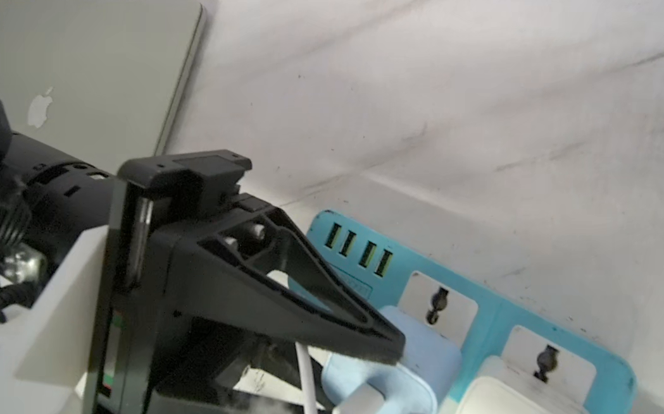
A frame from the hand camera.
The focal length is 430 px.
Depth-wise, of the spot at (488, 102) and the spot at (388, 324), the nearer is the spot at (388, 324).
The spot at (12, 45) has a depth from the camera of 0.44 m.
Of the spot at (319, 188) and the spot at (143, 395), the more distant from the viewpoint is the spot at (319, 188).
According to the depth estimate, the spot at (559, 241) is 0.21 m from the camera.
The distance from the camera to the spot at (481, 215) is 0.23 m.
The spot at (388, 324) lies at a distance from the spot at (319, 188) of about 0.13 m.
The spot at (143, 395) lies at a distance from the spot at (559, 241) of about 0.20 m.
